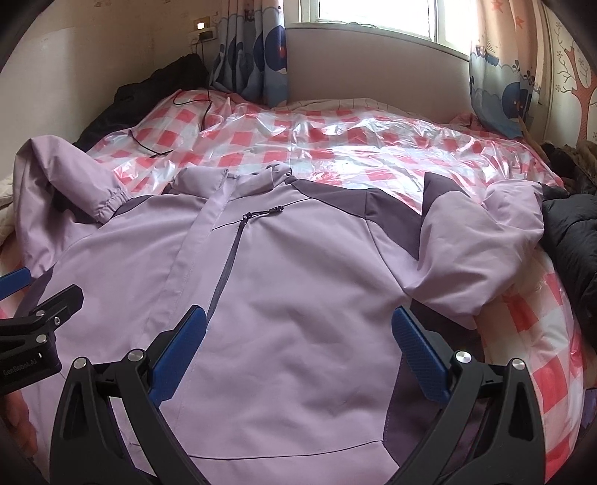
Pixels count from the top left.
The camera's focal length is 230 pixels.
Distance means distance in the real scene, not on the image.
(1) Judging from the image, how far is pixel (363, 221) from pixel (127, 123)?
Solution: Roughly 796mm.
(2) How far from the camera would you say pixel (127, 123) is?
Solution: Roughly 531mm.
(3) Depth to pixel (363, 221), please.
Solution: Roughly 261mm.
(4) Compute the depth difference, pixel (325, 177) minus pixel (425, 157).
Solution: Roughly -72mm.
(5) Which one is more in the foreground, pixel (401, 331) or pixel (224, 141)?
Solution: Pixel (401, 331).
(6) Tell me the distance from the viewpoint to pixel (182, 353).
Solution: Roughly 83mm.
